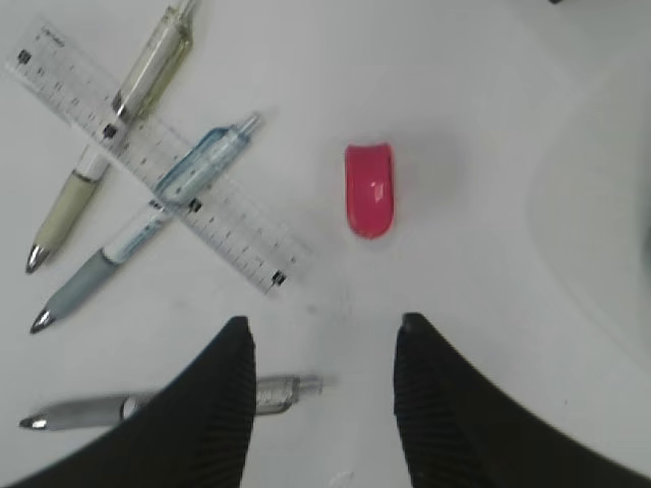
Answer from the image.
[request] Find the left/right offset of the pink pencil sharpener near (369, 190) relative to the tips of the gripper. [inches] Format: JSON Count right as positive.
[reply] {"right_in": 0.8}
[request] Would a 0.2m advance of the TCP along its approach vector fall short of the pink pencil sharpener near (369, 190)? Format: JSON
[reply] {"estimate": false}
